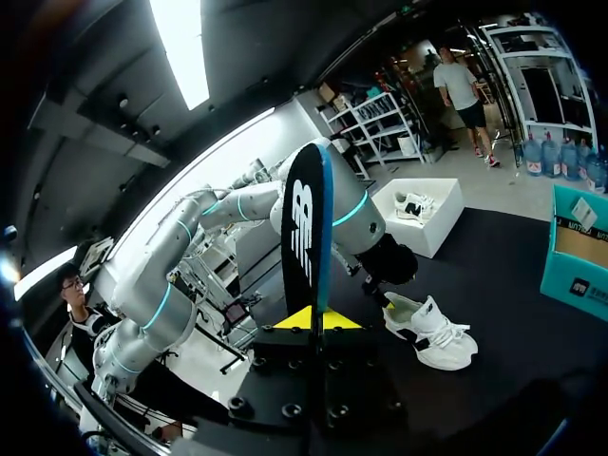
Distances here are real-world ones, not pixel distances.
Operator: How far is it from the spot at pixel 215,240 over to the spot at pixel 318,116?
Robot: approximately 4.04 metres
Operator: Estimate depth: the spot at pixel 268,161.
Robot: approximately 4.52 metres
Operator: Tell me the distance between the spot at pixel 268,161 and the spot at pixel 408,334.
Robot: approximately 4.79 metres
